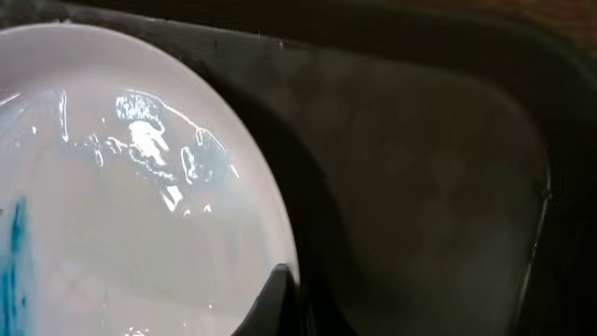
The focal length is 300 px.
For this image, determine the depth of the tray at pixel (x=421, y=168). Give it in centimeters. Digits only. 10.0
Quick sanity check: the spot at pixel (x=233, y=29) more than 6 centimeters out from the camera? yes
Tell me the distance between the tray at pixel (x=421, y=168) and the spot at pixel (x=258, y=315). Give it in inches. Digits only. 2.7
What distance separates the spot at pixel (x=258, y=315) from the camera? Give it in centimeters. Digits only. 6.2
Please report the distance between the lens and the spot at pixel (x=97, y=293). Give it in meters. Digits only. 0.116
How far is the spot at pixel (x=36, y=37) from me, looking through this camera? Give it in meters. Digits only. 0.113
